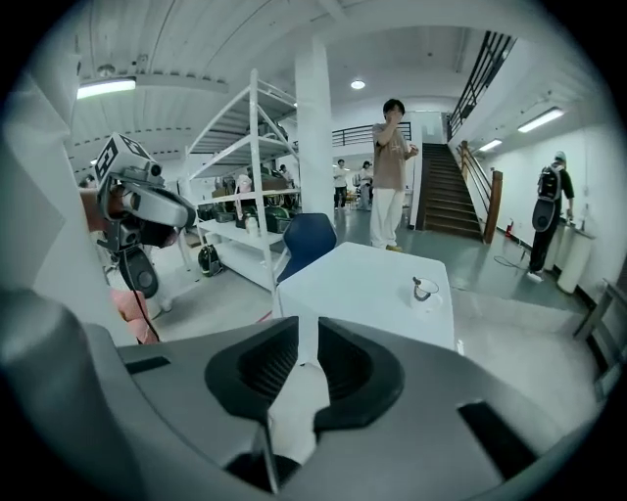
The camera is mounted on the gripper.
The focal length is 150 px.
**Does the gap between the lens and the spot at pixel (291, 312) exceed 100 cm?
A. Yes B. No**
B

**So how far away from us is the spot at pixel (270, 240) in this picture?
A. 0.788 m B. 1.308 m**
B

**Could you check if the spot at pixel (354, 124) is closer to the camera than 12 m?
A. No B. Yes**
B

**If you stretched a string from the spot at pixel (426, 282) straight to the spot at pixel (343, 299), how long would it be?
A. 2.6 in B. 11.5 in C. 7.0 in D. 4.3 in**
B

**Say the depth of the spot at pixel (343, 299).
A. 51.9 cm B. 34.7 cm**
A

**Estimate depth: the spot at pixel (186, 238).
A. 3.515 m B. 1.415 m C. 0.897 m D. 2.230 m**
A

